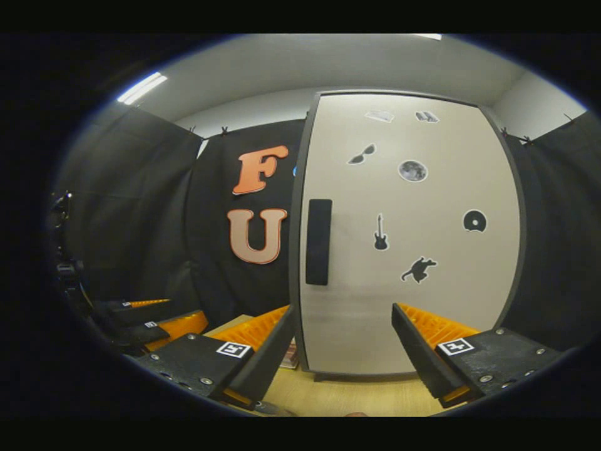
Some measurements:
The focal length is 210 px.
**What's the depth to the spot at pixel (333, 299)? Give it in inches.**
Around 8.6 inches.

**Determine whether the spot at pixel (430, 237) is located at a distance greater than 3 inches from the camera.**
Yes.

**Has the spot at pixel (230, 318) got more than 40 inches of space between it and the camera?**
No.

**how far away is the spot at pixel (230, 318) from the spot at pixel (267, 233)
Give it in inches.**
Around 19.4 inches.

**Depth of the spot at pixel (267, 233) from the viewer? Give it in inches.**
Around 29.4 inches.

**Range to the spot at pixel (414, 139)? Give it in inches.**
Around 8.4 inches.

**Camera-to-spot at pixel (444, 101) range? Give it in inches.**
Around 8.1 inches.

